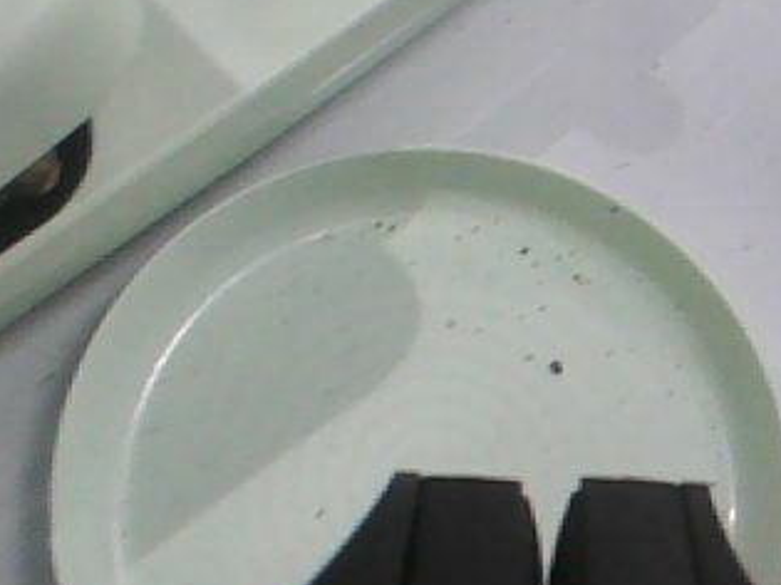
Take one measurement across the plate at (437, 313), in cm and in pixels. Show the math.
Physical size ~ 18.2 cm
Edge pixels: (52, 472), (750, 347)
Apparent size = sqrt((750 - 52)**2 + (472 - 347)**2) = 709 px
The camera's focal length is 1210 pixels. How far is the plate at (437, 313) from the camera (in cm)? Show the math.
Distance = focal length * physical size / apparent size = 1210 * 18.2 / 709 = 31.1 cm
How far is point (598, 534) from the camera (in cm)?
10.4
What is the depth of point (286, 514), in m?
0.315
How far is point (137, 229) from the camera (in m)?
0.308
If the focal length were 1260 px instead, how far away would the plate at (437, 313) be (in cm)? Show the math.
Distance = focal length * physical size / apparent size = 1260 * 18.2 / 709 = 32.3 cm
